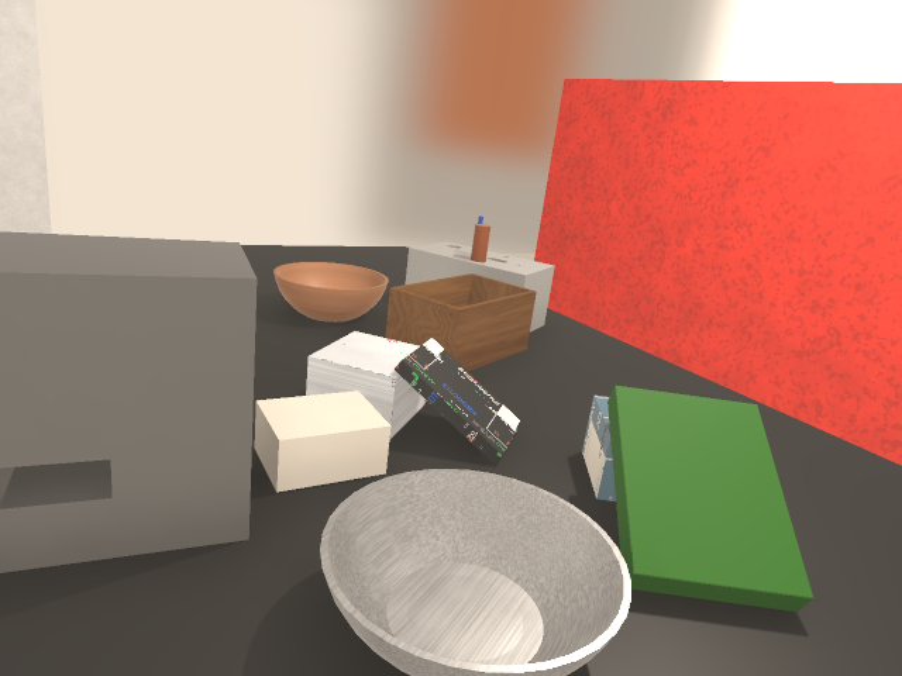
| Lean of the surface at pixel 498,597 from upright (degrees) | 90° |
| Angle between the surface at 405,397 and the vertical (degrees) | 0° |
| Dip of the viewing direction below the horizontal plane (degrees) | 18° |
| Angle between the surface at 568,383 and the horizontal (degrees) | 0° |
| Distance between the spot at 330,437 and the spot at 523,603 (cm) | 14.0cm |
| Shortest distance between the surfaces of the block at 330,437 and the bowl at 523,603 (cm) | 6.0cm |
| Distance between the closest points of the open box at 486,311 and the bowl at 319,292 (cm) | 5.2cm |
